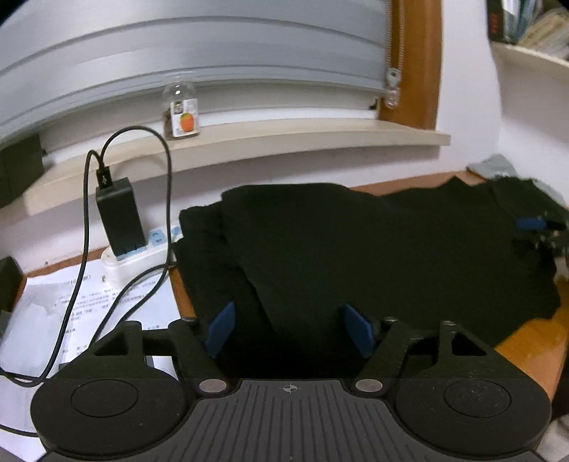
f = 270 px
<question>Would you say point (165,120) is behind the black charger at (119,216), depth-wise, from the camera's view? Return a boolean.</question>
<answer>true</answer>
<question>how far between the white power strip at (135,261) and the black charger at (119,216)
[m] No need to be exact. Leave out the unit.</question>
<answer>0.04</answer>
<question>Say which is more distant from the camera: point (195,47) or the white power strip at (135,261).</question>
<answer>point (195,47)</answer>
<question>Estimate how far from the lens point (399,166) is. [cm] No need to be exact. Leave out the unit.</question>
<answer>49</answer>
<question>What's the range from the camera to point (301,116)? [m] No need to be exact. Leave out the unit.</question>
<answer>0.44</answer>
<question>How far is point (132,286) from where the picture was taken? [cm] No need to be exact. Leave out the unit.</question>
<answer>22</answer>
